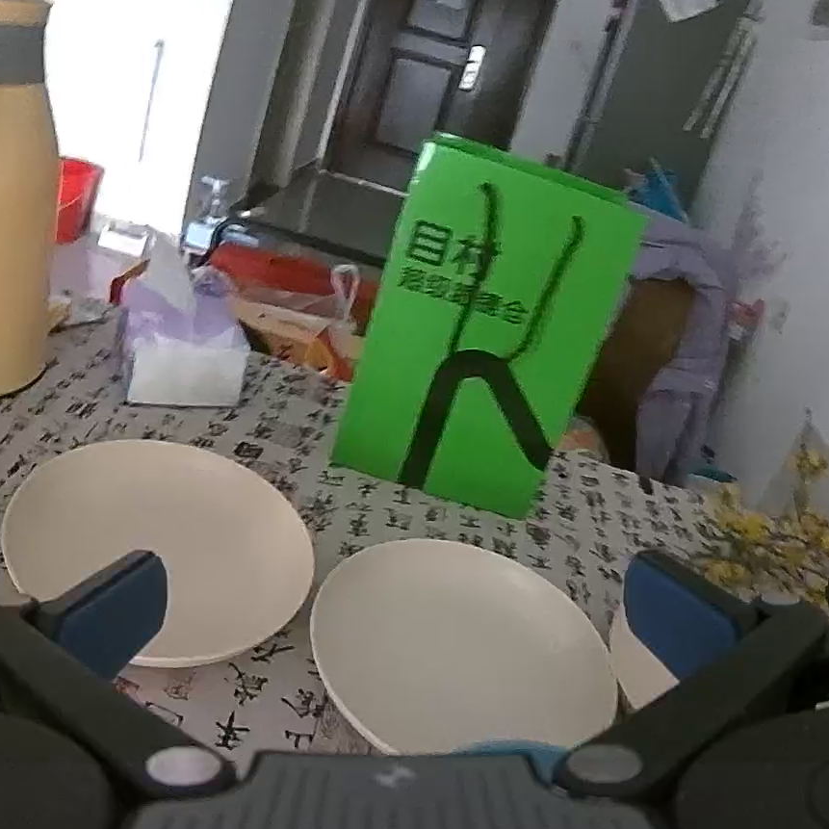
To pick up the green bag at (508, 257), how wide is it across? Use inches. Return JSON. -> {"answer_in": 6.9}
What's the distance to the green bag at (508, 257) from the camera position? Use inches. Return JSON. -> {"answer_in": 21.1}
